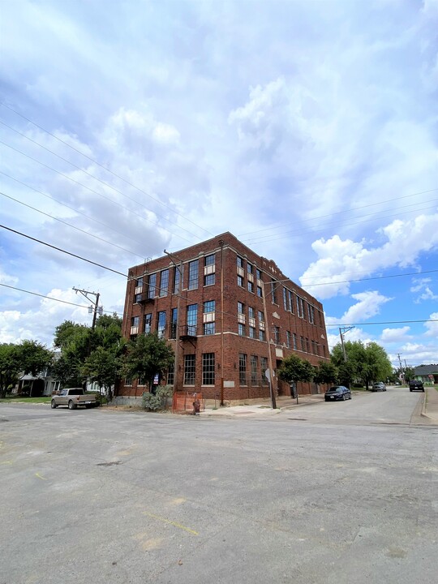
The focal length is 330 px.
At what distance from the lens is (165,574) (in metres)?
3.03

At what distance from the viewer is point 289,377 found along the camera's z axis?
1224 inches

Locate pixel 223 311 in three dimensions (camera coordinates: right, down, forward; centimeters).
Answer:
(38, 171, 2795)

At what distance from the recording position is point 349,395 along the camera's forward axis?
36.2 m

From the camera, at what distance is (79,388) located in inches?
1131

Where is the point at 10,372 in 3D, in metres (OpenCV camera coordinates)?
(-29.65, 11.50, 46.41)

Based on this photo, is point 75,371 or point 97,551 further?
point 75,371

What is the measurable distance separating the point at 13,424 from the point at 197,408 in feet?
33.7

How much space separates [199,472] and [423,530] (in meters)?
3.90

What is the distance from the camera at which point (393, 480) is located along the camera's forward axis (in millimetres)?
5570

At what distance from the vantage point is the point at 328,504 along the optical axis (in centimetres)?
459

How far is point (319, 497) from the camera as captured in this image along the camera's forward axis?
15.9ft

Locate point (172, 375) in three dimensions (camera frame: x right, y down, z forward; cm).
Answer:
(-436, 784, 3041)

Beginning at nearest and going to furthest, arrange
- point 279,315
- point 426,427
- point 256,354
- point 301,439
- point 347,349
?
point 301,439, point 426,427, point 256,354, point 279,315, point 347,349

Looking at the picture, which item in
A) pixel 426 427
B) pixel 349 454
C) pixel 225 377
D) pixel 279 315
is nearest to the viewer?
pixel 349 454

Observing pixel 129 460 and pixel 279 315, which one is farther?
pixel 279 315

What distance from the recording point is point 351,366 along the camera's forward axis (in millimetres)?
49281

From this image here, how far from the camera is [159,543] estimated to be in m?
3.63

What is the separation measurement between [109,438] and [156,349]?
14.4 m

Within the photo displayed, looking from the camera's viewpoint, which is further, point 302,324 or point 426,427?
point 302,324

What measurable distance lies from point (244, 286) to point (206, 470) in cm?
2555

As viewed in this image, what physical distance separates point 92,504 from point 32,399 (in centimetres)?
4627

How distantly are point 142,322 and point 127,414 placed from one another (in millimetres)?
13679
